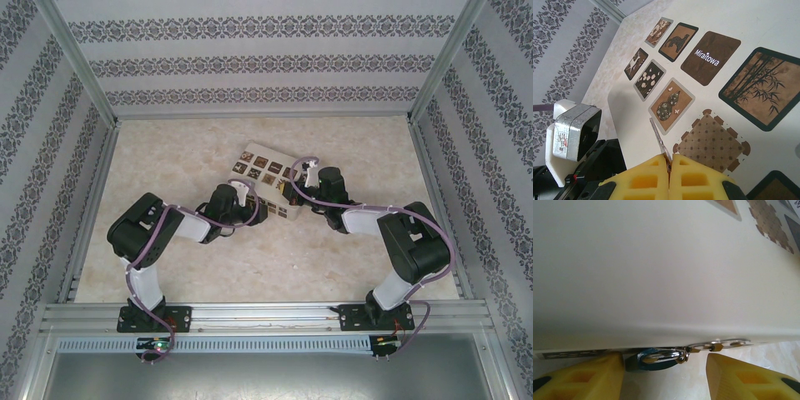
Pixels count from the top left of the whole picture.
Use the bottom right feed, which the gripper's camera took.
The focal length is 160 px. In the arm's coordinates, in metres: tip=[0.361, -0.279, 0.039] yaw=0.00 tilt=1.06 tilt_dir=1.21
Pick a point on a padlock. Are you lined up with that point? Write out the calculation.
Padlock: at (646, 362)
Going straight down, the gripper lands at: (665, 361)
Offset right in the image ≈ -0.012 m
Offset up in the image ≈ -0.002 m
Image right, in the arm's axes = (cos(yaw), sin(yaw)) = (cos(0.00), sin(0.00)) = (1.000, 0.000)
Image up, in the arm's axes = (-sin(yaw), cos(yaw)) = (0.000, 1.000)
Move = offset right * image right + offset up * image up = -0.012 * (1.000, 0.000) + (-0.002) * (0.000, 1.000) = (-0.012, -0.002) m
Target = tip + move = (0.361, -0.279) + (-0.012, -0.002) = (0.349, -0.281) m
Length of the move = sqrt((-0.012)^2 + (-0.002)^2) = 0.012 m
Lined up (within 0.02 m)? 0.012 < 0.02, so yes
